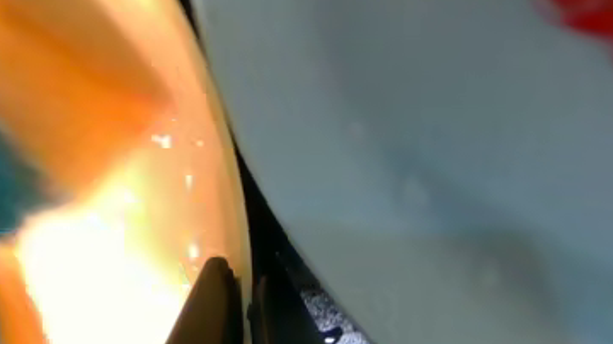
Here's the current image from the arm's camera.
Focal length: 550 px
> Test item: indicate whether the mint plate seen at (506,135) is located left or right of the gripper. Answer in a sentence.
In this image, the mint plate seen at (506,135) sits on the gripper's right.
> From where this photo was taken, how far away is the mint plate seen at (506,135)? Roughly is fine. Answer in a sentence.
The mint plate seen at (506,135) has a depth from the camera of 3 inches.
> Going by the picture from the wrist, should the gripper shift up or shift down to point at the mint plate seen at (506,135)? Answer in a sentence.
The gripper, to aim squarely at the mint plate seen at (506,135), must move in the image up.
